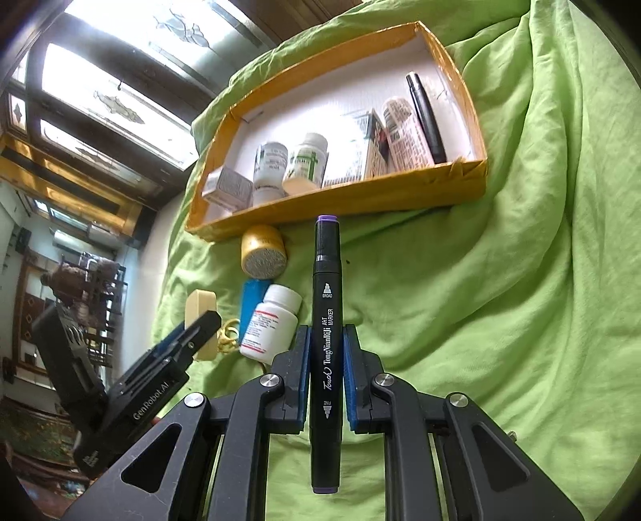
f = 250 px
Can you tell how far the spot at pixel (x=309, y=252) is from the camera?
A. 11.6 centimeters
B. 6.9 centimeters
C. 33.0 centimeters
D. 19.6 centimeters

D

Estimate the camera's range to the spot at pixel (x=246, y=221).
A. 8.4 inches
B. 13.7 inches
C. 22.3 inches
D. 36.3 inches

A

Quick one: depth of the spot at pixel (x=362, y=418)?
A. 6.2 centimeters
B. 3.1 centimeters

A

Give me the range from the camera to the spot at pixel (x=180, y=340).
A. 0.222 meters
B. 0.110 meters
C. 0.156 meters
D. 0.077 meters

C

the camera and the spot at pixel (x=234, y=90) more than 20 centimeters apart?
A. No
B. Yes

B

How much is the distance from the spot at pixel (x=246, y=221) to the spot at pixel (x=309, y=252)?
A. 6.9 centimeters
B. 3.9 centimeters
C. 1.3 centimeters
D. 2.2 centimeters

A

